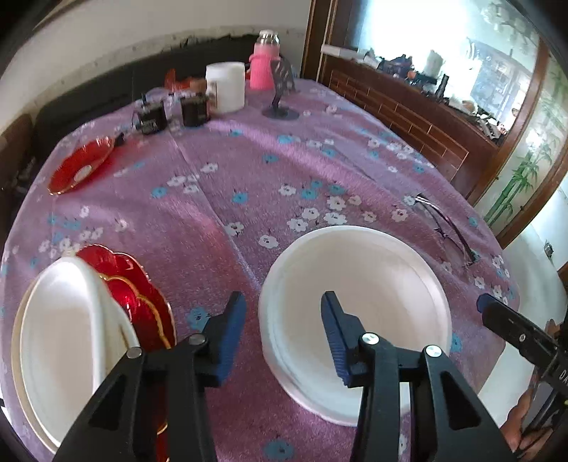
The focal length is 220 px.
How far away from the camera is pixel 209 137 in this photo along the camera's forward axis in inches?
13.20

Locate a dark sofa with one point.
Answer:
[105,88]

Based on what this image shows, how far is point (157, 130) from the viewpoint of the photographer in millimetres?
341

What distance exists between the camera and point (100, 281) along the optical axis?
0.300ft

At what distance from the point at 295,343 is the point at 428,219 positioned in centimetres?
27.4

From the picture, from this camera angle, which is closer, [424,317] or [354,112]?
[424,317]

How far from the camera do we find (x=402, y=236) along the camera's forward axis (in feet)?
0.819

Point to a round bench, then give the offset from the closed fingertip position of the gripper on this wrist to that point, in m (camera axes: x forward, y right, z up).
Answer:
(248, 170), offset (0.159, -0.049, 0.131)

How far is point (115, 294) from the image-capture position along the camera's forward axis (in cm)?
14.0

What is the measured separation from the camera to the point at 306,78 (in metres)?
1.366

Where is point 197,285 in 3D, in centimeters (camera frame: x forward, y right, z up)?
(18.7, -8.0, -4.2)

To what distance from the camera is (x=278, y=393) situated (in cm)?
14.0

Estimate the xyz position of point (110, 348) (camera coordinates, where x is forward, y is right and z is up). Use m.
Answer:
(0.070, -0.083, -0.052)

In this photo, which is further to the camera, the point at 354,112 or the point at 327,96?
the point at 327,96

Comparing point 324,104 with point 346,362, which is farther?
point 324,104

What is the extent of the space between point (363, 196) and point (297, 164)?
0.107 metres

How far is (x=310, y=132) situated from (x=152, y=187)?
294mm

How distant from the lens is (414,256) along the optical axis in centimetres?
16.5

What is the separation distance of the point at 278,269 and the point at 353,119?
1.441ft
